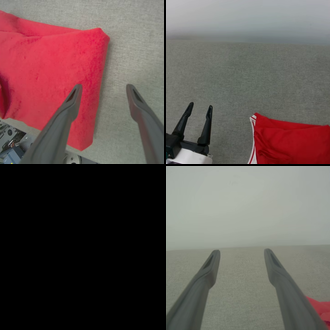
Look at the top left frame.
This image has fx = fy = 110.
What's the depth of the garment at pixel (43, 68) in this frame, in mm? 165
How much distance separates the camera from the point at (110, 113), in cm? 15.4
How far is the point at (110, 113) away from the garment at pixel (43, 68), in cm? 11.3
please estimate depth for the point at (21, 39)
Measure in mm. 176
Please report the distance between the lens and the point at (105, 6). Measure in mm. 158
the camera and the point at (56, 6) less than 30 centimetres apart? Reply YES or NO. YES.
